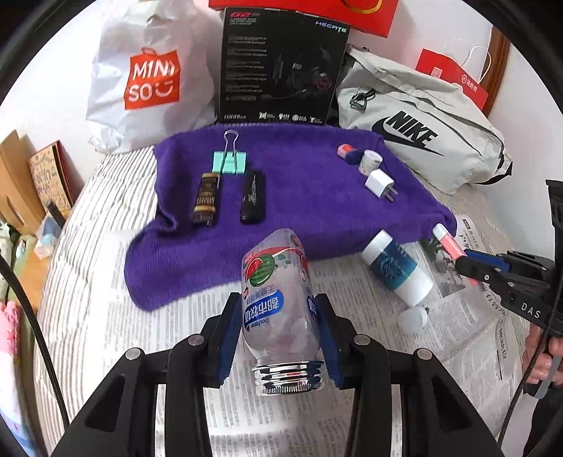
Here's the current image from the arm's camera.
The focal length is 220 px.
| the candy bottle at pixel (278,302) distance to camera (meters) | 0.096 |
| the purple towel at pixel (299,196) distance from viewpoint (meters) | 0.246 |
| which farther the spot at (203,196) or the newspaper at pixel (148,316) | spot at (203,196) |
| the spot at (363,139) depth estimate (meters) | 0.323 |
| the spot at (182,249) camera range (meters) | 0.151 |
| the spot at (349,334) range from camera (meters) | 0.079 |
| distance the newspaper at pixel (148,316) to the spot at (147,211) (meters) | 0.128 |
